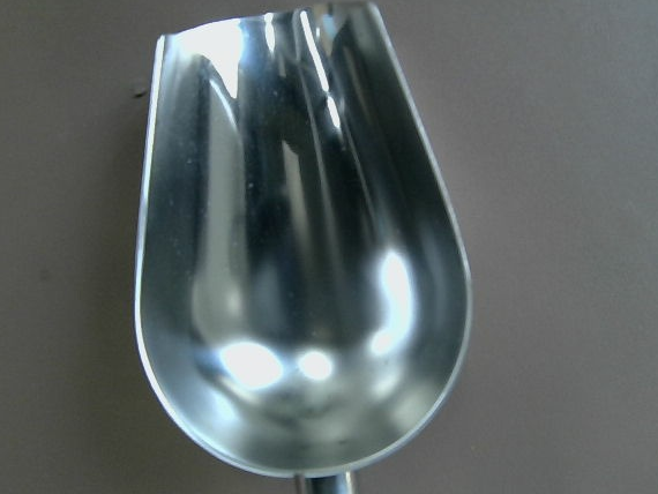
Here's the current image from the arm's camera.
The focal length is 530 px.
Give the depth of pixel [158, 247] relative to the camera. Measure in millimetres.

Roughly 166 millimetres.

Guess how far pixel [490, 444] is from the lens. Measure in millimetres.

Roughly 192 millimetres.

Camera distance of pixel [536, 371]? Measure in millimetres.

Roughly 188 millimetres.

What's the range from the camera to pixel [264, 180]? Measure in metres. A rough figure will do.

Roughly 0.17 metres.

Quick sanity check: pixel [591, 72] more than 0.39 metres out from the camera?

No.

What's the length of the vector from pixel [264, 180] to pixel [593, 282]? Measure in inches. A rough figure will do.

Roughly 5 inches.

